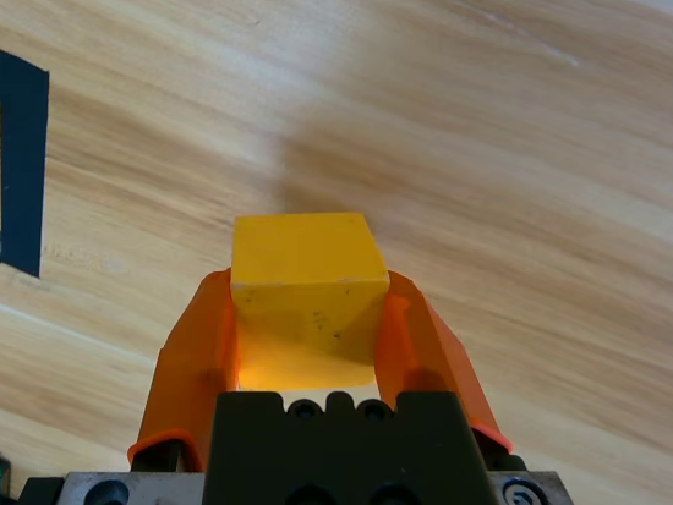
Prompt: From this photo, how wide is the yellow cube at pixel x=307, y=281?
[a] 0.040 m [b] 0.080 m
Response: a

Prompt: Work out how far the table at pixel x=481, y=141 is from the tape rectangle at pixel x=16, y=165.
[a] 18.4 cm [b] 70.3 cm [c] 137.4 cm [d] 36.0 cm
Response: a

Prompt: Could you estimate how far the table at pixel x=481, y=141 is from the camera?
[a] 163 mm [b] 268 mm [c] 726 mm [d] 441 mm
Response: a

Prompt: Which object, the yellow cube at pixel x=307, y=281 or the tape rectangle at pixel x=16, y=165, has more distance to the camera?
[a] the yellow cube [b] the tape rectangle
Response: b

